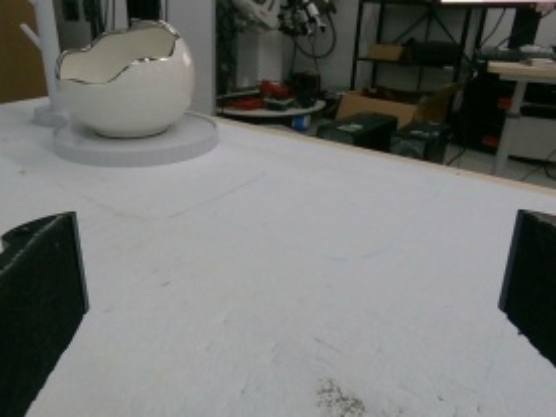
> how far the table at (242, 272) from the surface at (35, 307)
[metres] Number only.
0.171
> Work out how far the surface at (482, 369) is from the camera's viewpoint. [metres] Number only.
0.185
> From where this photo was taken, how far away is the table at (242, 272) in metres? Number only.
0.240
> Find the depth of the surface at (65, 297). [metres] Number only.
0.083
